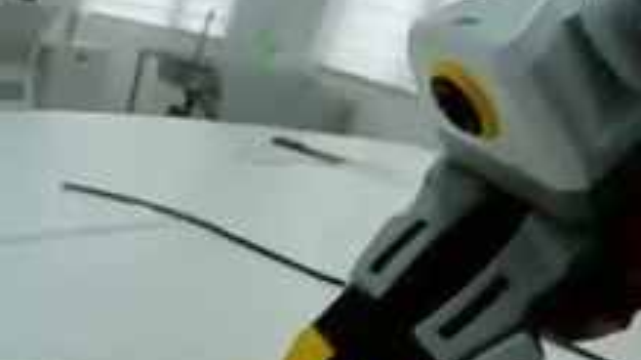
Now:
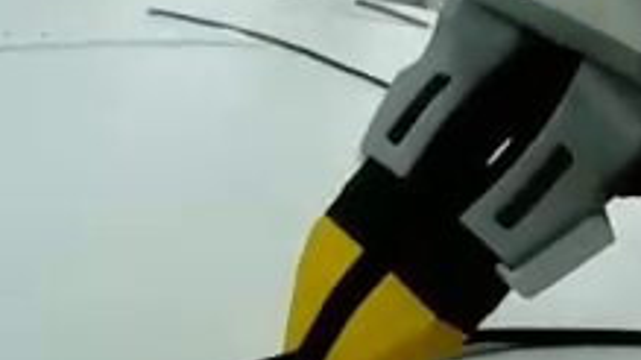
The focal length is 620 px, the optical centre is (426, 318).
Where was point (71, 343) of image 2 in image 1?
out of view
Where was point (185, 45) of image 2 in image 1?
[96, 233]
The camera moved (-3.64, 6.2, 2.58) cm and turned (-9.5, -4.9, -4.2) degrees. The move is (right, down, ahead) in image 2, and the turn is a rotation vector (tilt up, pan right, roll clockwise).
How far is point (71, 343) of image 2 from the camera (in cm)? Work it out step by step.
Same point in image 1: out of view, so can't triangulate
Depth ≈ 16.6 cm
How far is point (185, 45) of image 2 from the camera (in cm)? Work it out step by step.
Same point in image 1: (96, 233)
Lens distortion: too large to triangulate
Depth ≈ 50.1 cm
